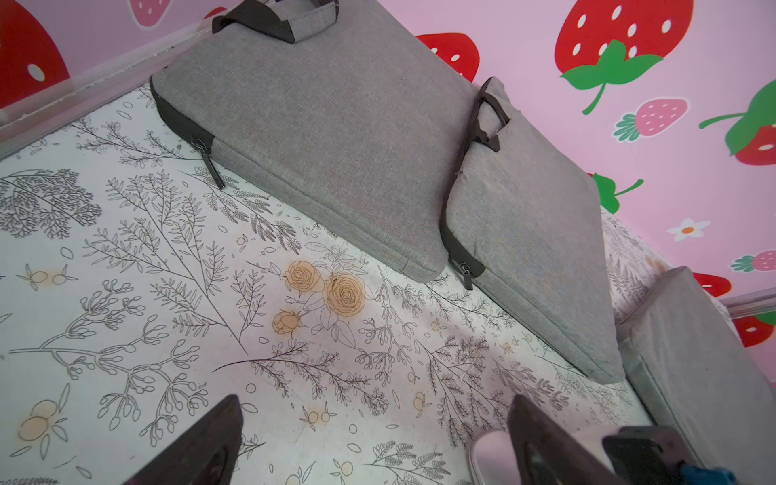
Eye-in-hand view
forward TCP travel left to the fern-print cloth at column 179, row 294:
0.09 m
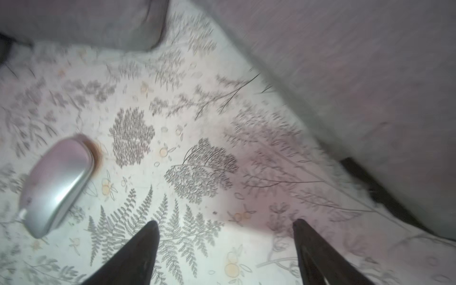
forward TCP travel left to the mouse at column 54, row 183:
0.07 m
